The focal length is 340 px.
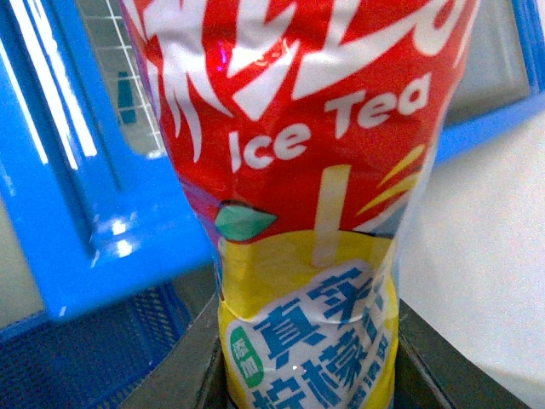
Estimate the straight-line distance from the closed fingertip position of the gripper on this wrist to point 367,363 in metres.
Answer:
0.037

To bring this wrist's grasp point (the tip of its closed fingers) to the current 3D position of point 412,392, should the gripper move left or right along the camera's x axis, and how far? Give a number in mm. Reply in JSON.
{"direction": "right", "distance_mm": 21}

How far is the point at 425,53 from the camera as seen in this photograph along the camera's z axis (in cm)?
5.2

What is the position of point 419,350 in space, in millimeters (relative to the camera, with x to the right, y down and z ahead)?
(29, 29, 68)

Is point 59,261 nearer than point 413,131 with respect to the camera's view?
No

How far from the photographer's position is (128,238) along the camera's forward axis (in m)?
0.182

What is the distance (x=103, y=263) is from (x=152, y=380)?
13.0 centimetres

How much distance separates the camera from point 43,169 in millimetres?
162

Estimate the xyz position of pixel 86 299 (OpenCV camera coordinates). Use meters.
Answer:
(-0.093, 0.046, 0.169)

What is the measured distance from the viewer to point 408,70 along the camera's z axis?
52 mm

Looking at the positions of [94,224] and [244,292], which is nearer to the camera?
[244,292]

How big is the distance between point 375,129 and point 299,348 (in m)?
0.041

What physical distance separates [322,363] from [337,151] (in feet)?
0.125

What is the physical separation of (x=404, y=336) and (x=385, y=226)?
2.7 cm

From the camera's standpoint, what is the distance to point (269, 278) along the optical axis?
62mm

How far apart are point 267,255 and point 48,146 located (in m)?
0.156

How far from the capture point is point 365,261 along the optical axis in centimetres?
6.2

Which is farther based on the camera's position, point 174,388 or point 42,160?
point 42,160

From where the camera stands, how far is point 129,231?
0.183m

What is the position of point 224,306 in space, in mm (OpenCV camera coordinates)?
(-10, 20, 68)

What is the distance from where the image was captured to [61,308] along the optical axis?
164 mm

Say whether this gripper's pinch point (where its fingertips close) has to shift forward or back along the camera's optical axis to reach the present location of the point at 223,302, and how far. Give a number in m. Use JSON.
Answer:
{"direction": "back", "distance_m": 0.031}

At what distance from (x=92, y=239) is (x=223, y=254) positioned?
138mm

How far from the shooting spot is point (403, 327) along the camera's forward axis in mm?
74

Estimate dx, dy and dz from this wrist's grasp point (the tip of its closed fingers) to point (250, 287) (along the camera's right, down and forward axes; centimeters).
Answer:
(-1.2, -0.8, -3.8)
